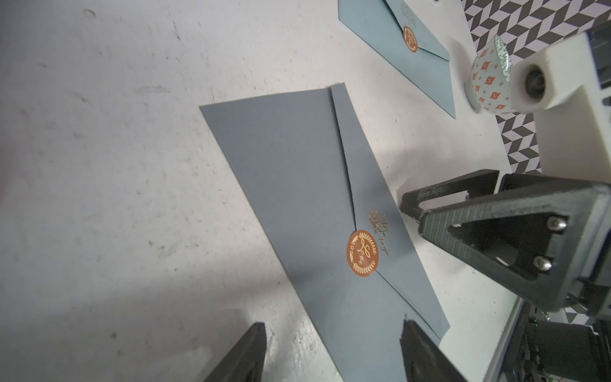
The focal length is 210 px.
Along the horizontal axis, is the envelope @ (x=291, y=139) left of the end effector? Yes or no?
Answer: yes
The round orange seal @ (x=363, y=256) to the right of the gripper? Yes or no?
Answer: yes
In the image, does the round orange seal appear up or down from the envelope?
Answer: down
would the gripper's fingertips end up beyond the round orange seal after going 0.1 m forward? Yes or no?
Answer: yes
